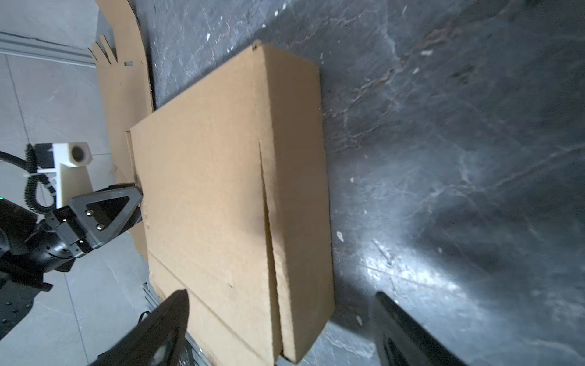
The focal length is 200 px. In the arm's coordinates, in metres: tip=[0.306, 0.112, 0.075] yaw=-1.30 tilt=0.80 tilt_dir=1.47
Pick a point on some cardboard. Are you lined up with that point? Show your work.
Cardboard: at (228, 149)
Spot straight below the gripper: (342, 246)
Error right in the picture ≈ -0.051 m
Error up in the picture ≈ 0.063 m
Picture right, in the arm's axes = (cos(yaw), sin(yaw)) = (cos(-1.30), sin(-1.30)) = (0.267, -0.964)
Picture up, in the arm's axes = (-sin(yaw), cos(yaw)) = (0.964, 0.267)
Move = error right × picture right + error up × picture up = -0.051 × (0.267, -0.964) + 0.063 × (0.964, 0.267) = (0.047, 0.066) m
New position = tip + move = (0.306, 0.112) + (0.047, 0.066) = (0.353, 0.178) m
Distance to move = √(0.047² + 0.066²) = 0.081 m
Lined up (within 0.02 m)? 0.081 ≥ 0.02, so no
